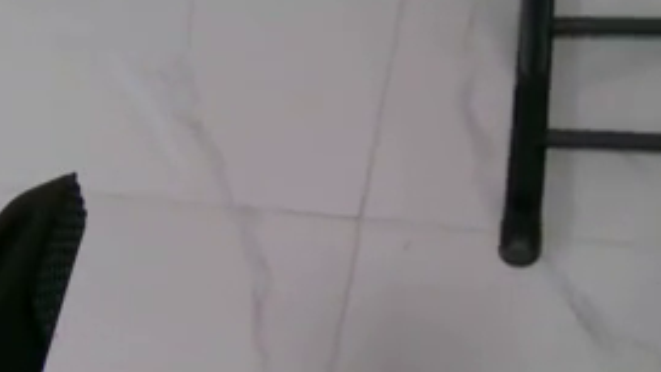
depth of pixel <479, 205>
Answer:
approximately 32.0 inches
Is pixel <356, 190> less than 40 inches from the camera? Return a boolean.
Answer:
true
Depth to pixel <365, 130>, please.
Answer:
approximately 34.6 inches
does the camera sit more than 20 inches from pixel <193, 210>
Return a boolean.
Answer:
true
